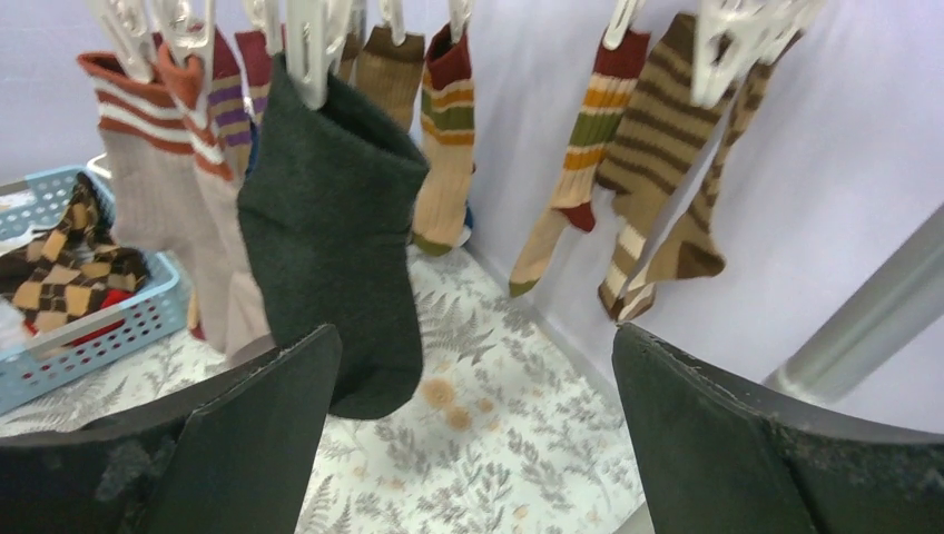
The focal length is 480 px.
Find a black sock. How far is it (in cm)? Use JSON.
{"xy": [328, 191], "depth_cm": 21.3}
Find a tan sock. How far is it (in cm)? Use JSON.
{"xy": [446, 119], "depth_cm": 54.3}
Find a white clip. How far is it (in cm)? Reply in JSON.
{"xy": [133, 49], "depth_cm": 27.7}
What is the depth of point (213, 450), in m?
0.080
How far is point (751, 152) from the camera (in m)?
0.417
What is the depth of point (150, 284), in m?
0.617
